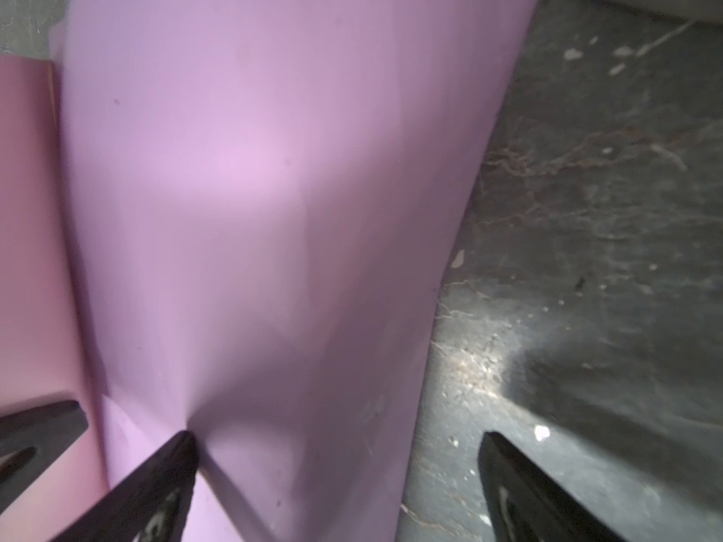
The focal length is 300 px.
- what is distance of the surface at x=23, y=430 to the camera
- 98 millimetres, roughly.
- what is distance of the surface at x=498, y=522 to the camera
- 89 millimetres, roughly.
- what is distance of the surface at x=52, y=510 to the camera
- 125 millimetres, roughly.
- what is distance of the surface at x=701, y=113 to the camera
- 75 millimetres, roughly.
- what is distance of the surface at x=701, y=504 to the camera
- 90 millimetres, roughly.
- what is distance of the surface at x=446, y=493 to the camera
- 134 millimetres, roughly.
- quick q: the surface at x=563, y=210 under 200 millimetres from the cam?
- yes
- Can you estimate how far the surface at x=563, y=210 is from the surface at x=701, y=113?
- Best guess: 31 millimetres.
